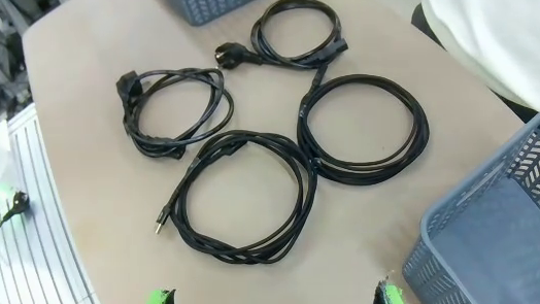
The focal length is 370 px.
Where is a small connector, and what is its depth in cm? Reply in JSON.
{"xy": [231, 55], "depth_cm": 50.6}
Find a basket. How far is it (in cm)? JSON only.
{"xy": [506, 266], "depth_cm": 36.6}
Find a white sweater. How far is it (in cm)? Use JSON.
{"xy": [515, 5], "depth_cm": 36.8}
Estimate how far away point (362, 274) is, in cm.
38.8
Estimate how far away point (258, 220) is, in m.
0.427
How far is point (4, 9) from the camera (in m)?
1.244
